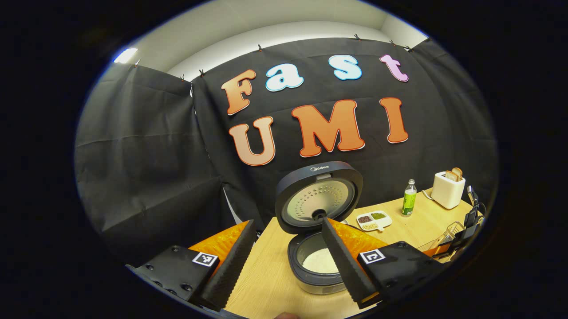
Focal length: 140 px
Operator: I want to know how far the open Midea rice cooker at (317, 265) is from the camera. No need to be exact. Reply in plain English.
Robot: Relative to the camera, the open Midea rice cooker at (317, 265) sits at a depth of 29 centimeters.
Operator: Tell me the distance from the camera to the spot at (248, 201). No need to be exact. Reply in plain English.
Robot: The range from the camera to the spot at (248, 201) is 104 centimeters.
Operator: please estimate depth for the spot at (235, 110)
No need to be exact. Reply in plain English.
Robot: The spot at (235, 110) sits 85 centimeters from the camera.
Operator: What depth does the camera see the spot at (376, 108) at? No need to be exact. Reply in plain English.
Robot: The spot at (376, 108) has a depth from the camera of 61 centimeters.
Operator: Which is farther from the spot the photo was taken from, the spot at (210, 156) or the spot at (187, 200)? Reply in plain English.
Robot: For the spot at (210, 156) versus the spot at (187, 200), the deeper object is the spot at (210, 156).
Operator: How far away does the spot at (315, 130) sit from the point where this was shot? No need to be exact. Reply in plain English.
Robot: From the viewpoint of this photo, the spot at (315, 130) is 73 centimeters away.
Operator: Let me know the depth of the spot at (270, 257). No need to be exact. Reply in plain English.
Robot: The spot at (270, 257) lies at roughly 45 centimeters from the camera.
